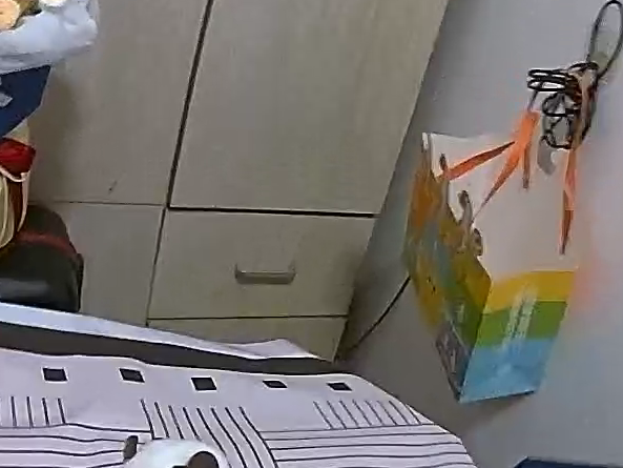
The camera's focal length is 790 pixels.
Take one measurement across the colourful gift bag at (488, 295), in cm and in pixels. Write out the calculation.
Physical span ≈ 29.2 cm
Edge pixels: (485, 398), (494, 137)
Span in pixels = sqrt((494 - 485)^2 + (398 - 137)^2) = 261 px
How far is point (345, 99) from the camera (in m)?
1.091
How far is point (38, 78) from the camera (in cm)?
67.5
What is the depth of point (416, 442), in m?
0.542
